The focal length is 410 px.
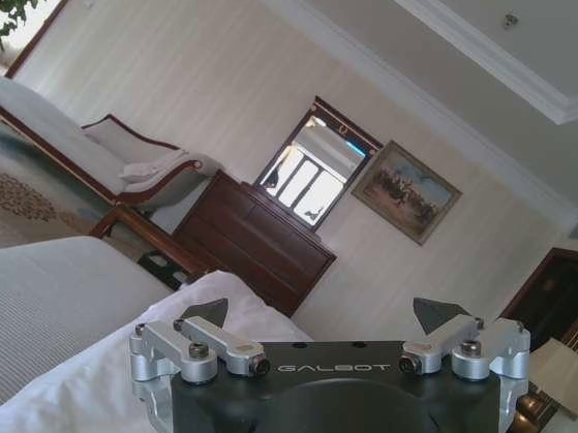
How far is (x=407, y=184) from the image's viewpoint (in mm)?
3554

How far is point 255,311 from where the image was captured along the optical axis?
150.0cm

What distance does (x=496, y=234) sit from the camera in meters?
3.552

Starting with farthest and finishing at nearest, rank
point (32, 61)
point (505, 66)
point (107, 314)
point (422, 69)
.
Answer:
point (32, 61) > point (422, 69) > point (505, 66) > point (107, 314)

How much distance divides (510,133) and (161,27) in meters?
3.046

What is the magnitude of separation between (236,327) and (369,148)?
2.594 meters

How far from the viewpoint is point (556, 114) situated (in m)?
2.553

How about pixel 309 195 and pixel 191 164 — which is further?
pixel 309 195

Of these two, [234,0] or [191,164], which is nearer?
[191,164]

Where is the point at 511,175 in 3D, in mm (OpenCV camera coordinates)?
(1958, -364, 3525)

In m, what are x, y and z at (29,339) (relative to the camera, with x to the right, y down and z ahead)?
(-0.578, 0.274, 0.919)

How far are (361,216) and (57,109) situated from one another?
2794 mm

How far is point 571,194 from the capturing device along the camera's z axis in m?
3.319

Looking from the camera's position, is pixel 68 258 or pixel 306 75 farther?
pixel 306 75

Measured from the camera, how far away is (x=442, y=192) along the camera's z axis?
11.642 ft

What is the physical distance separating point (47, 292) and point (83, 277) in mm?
195

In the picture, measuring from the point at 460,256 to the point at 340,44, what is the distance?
213.7 centimetres

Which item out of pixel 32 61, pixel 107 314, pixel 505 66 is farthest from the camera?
pixel 32 61

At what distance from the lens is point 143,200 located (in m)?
2.904

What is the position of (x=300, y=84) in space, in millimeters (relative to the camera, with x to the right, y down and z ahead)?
(100, -1159, 3560)

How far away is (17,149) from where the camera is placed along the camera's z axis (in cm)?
317.7

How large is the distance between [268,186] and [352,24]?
1504 mm

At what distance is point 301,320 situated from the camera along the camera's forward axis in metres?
3.621
